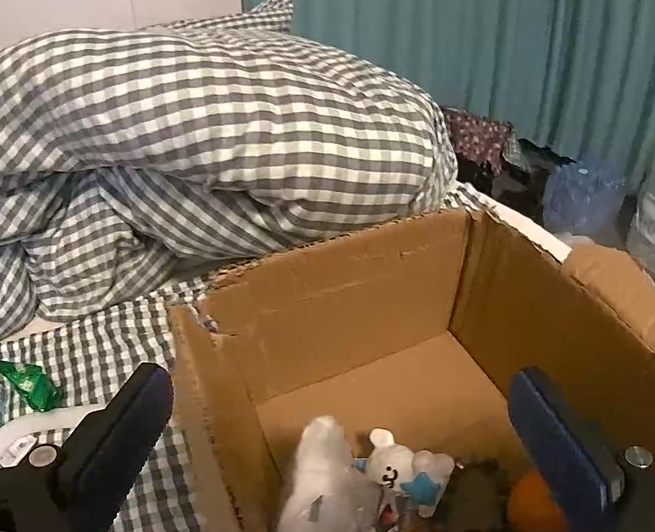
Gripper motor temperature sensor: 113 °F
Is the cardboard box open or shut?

The cardboard box is open.

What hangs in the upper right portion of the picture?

A blue-green curtain hangs there.

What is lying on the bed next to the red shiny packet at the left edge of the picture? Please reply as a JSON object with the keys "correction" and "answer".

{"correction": "The shiny packet at the left edge is green, not red.", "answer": "A white, elongated object lies next to it."}

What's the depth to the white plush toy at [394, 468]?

0.270m

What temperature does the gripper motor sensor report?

The gripper motor sensor reports a temperature of 113 °F.

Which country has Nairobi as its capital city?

Kenya

